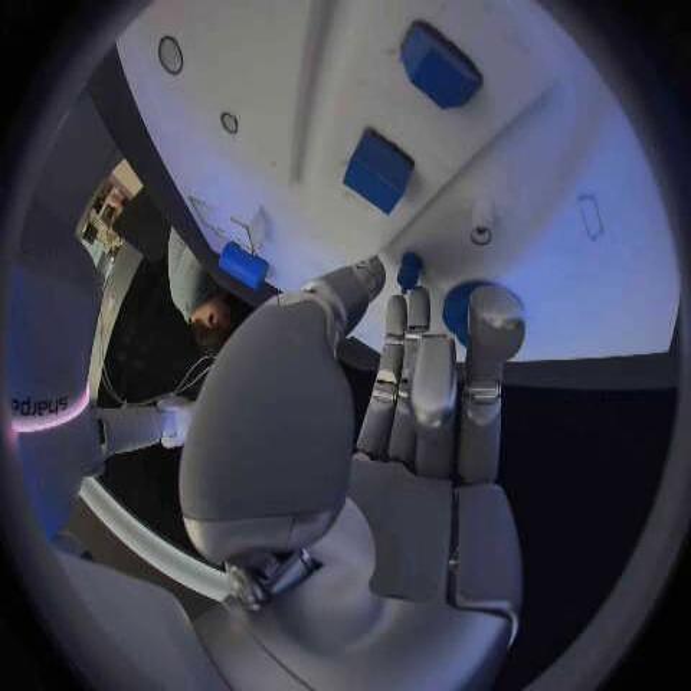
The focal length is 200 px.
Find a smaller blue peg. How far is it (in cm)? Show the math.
Position in the image: (409, 267)
Opposite edges: (404, 293), (414, 254)
Apparent size = √((414 − 404)² + (293 − 254)²) = 40 px
Physical size ≈ 2.4 cm
Depth = focal length × physical size ÷ apparent size = 200 × 2.4 ÷ 40 = 12.0 cm
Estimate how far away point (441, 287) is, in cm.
13.8
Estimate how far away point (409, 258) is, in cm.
12.1
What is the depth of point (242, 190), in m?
0.118
